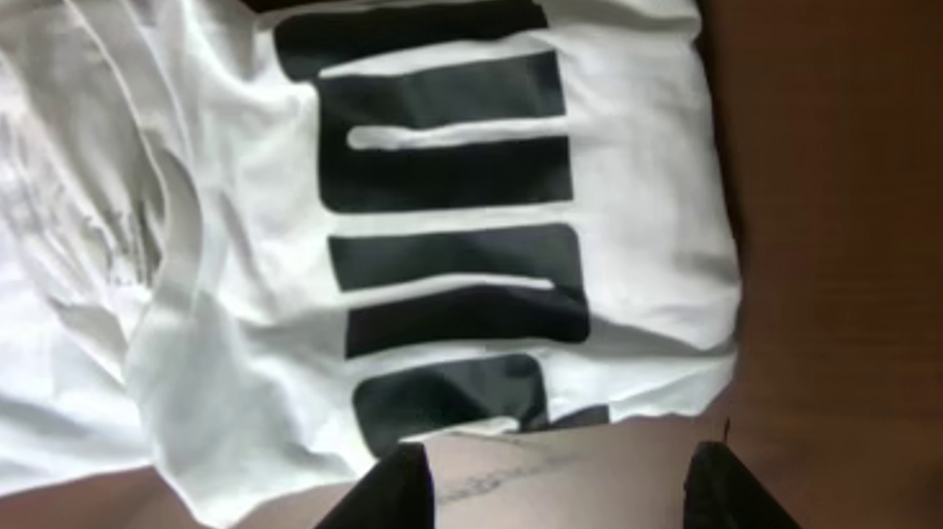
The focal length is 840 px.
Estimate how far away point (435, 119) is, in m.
0.271
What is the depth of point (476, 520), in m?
0.330
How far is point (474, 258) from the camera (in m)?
0.281
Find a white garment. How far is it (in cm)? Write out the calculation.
Position in the image: (245, 270)
Edge pixels: (25, 258), (713, 150)
Span in pixels = √((713 − 25)² + (258 − 150)²) = 696 px
Real span ≈ 24.5 cm
Distance from the camera = focal length × real span ÷ span in pixels = 840 × 24.5 ÷ 696 = 29.6 cm
